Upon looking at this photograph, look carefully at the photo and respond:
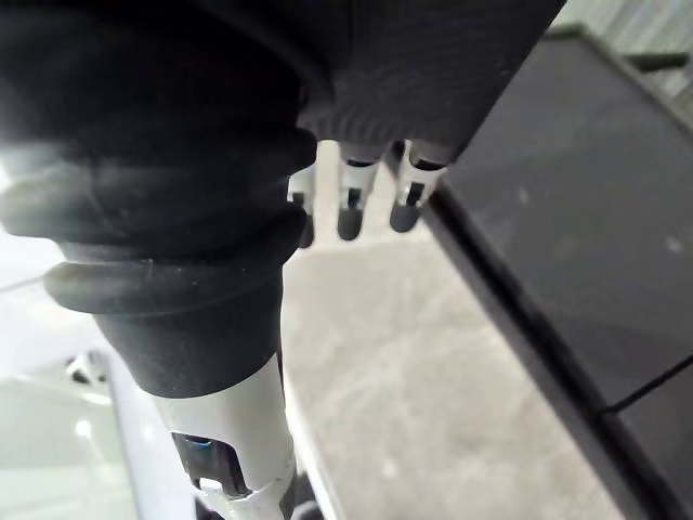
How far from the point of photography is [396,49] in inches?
2.56

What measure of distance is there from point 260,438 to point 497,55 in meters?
0.098

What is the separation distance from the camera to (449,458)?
49.1 centimetres

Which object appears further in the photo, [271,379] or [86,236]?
[271,379]

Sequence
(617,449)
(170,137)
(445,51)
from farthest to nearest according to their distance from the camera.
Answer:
(617,449)
(445,51)
(170,137)

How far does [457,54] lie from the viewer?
6.8 centimetres

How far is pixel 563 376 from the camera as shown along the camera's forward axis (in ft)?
0.743

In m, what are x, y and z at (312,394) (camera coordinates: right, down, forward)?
(-0.040, 0.199, 0.534)

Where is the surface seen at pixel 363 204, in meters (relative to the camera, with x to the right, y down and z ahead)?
(0.013, -0.035, 0.170)

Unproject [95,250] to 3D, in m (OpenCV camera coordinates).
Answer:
(-0.037, -0.003, 0.051)

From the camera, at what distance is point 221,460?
0.074 m

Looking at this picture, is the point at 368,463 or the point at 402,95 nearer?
the point at 402,95

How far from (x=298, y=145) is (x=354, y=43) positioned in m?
0.022

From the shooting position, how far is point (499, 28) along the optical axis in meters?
0.062

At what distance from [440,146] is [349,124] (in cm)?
3.3

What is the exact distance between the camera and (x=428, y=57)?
68 millimetres

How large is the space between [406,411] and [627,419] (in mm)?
335

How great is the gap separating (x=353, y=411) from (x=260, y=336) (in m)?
0.499

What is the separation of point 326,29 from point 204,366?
2.50 inches

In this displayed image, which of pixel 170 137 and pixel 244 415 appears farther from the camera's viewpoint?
pixel 244 415

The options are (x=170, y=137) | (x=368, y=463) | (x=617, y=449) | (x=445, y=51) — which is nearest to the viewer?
(x=170, y=137)

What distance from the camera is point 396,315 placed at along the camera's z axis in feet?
1.885

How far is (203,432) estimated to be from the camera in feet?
0.233
